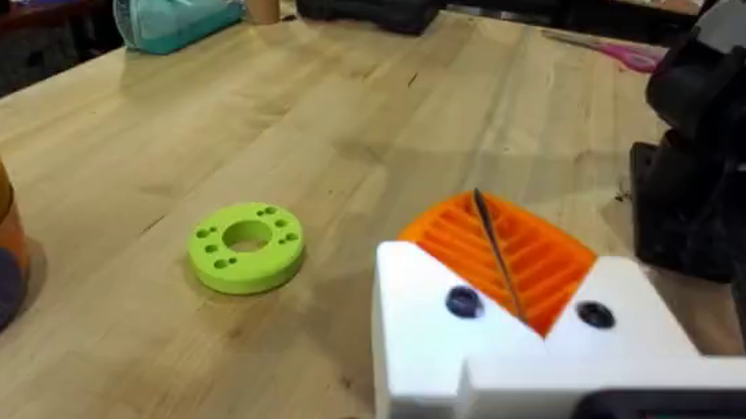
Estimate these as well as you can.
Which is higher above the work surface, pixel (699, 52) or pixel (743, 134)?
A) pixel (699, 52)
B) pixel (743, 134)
A)
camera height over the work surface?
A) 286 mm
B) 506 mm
A)
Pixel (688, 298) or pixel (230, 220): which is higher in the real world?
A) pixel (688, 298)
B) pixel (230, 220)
B)
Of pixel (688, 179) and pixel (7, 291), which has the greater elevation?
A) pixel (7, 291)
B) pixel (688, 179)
B)
